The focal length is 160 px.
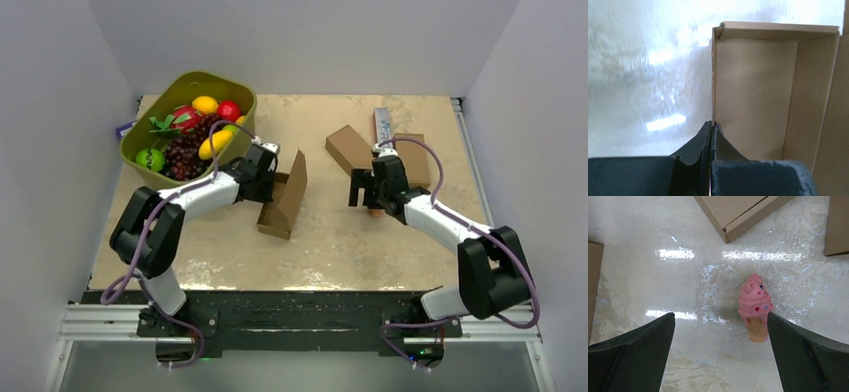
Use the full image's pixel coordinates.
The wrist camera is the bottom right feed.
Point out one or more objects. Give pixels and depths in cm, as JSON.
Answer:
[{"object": "pink ice-cream toy", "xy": [755, 306], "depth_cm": 15.9}]

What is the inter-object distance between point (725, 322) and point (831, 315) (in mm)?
124

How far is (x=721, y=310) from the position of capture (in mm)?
202

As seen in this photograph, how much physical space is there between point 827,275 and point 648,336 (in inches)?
7.45

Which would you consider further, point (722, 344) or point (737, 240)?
point (722, 344)

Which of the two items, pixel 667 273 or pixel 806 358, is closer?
pixel 806 358

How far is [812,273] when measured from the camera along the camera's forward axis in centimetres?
18.1

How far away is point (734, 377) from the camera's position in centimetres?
21.5

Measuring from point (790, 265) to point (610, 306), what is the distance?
24.3cm

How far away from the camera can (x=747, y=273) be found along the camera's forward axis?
191 mm

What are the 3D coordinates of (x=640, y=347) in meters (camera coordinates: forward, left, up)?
(0.087, 0.044, -0.028)

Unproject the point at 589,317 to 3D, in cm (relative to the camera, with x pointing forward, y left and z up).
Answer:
(22.5, 18.8, -3.0)

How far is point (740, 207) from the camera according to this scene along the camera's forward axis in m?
0.133

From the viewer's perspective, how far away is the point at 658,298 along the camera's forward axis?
21.2 centimetres

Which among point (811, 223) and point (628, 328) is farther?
point (628, 328)

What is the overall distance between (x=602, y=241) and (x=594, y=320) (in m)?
0.114

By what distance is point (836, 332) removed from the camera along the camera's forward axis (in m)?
0.188

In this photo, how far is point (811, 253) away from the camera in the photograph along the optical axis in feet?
0.583
